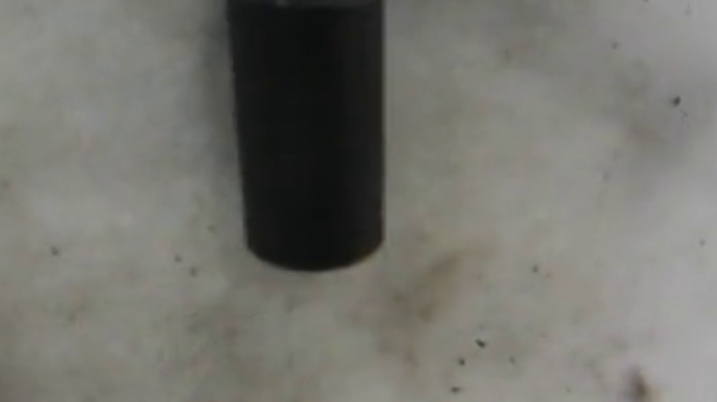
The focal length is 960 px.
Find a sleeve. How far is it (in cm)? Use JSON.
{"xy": [302, 114], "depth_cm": 11.1}
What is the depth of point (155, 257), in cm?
12.6
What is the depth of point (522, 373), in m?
0.17
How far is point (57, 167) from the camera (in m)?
0.12
